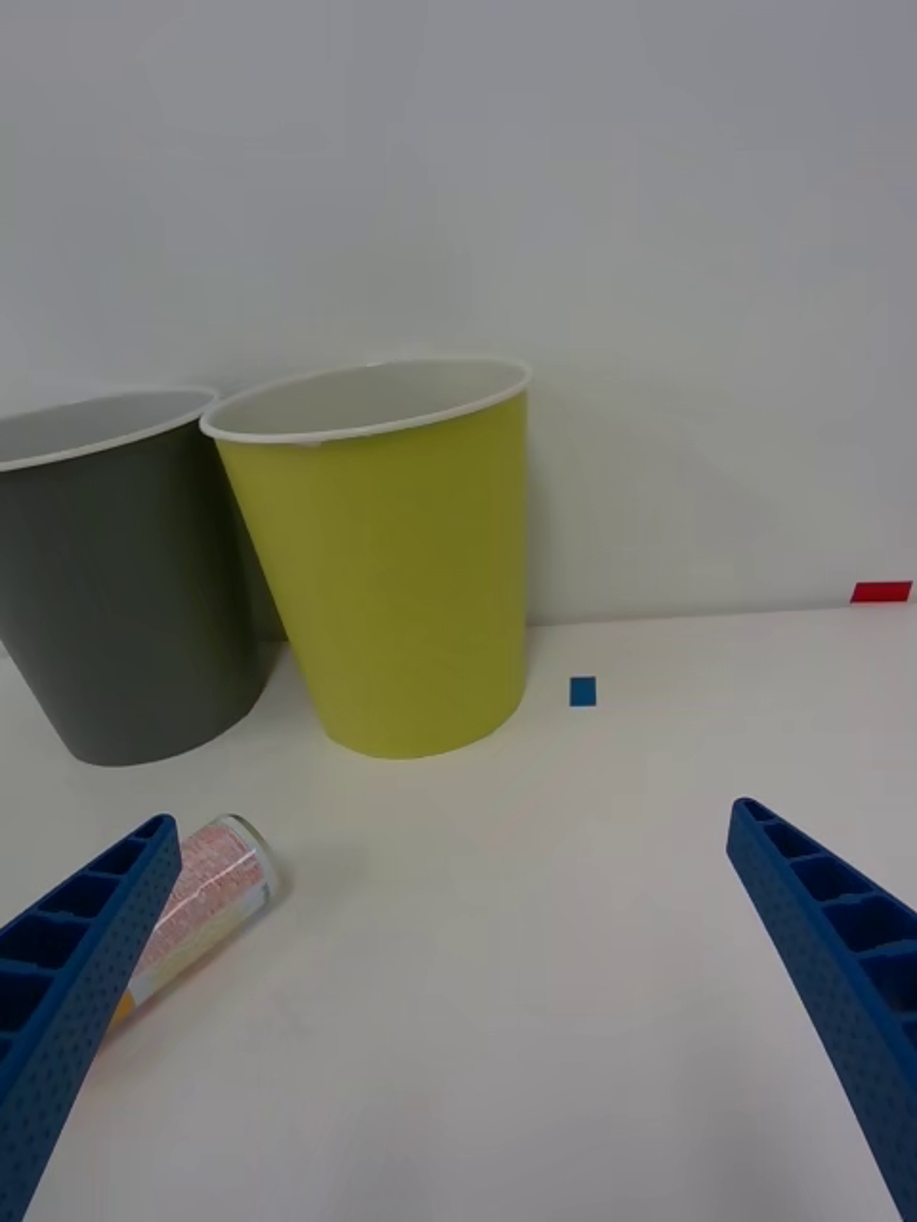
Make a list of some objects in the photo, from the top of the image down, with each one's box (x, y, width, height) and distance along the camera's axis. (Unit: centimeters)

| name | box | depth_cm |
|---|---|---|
| yellow-green trash bin | [203, 359, 326, 399] | 40.3 |
| dark gray trash bin | [0, 390, 264, 376] | 47.5 |

